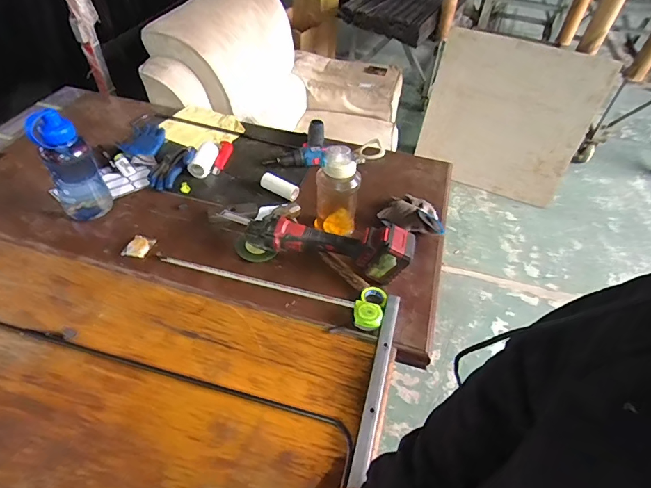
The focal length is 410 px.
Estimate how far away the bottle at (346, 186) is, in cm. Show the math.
Endpoints: (373, 139), (335, 234)
Actual size: about 23.5 cm
Size in pixels = sqrt((373 - 335)^2 + (234 - 139)^2) = 102 px
Depth = focal length * actual size / size in pixels = 410 * 23.5 / 102 = 94.5 cm
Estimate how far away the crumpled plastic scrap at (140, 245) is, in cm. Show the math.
Endpoints: (120, 254), (156, 240)
Actual size: about 8.9 cm
Size in pixels = sqrt((156 - 120)^2 + (254 - 240)^2) = 39 px
Depth = focal length * actual size / size in pixels = 410 * 8.9 / 39 = 93.6 cm
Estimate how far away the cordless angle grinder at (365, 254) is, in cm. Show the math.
Endpoints: (253, 221), (405, 268)
Actual size: about 35.5 cm
Size in pixels = sqrt((405 - 253)^2 + (268 - 221)^2) = 159 px
Depth = focal length * actual size / size in pixels = 410 * 35.5 / 159 = 91.5 cm
